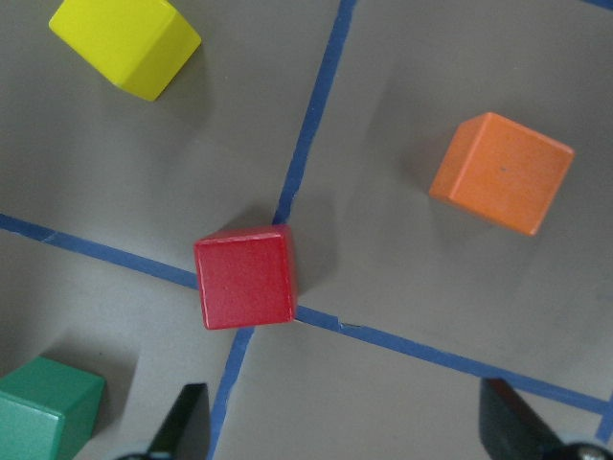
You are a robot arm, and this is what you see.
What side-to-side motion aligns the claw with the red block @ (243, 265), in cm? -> 4.6 left
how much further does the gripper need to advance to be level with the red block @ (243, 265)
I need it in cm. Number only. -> 7.8
